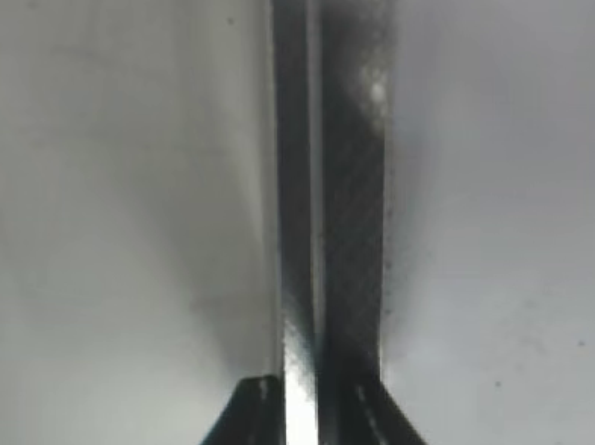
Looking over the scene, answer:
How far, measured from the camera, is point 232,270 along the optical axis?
117mm

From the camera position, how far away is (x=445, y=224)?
108 millimetres

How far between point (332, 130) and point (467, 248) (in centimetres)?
2.8

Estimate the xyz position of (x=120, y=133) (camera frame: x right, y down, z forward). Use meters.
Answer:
(-0.026, -0.013, 0.108)

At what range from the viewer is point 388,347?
115 millimetres

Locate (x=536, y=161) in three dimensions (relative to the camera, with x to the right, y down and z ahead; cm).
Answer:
(3.4, -0.9, 10.7)

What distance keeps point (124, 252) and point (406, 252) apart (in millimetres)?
43

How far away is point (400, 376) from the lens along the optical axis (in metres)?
0.117

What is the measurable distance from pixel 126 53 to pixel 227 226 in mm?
29

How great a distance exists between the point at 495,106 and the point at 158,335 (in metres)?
0.063

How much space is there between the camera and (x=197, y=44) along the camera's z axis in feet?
0.326

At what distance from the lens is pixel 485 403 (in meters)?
0.131

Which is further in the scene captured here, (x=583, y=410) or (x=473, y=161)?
(x=583, y=410)

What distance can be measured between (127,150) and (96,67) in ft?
0.041

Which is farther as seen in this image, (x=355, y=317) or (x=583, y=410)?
(x=583, y=410)

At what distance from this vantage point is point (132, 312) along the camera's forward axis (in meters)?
0.119

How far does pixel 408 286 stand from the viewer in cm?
11.1

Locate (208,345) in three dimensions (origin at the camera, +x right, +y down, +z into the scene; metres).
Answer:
(-0.015, 0.020, 0.122)

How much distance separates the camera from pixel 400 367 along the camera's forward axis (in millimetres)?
116

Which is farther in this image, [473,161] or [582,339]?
[582,339]
